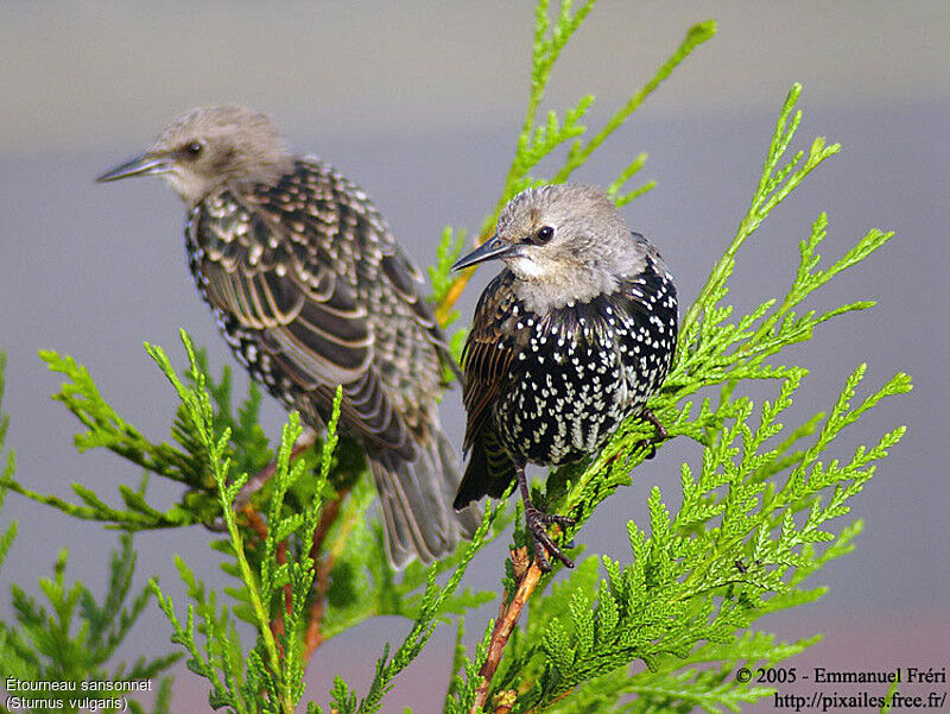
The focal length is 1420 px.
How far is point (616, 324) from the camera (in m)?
0.37
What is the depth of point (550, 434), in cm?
37.4
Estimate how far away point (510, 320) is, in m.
0.39
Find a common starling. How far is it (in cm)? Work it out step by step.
Position in the image: (316, 307)
Opposite edges: (195, 111), (466, 535)
Size in the image = sqrt((466 - 195)^2 + (535 - 111)^2) = 503 px
Physical size: about 17.2 cm
Distance from the camera = focal length * physical size / size in the image = 1420 * 17.2 / 503 = 48.6 cm
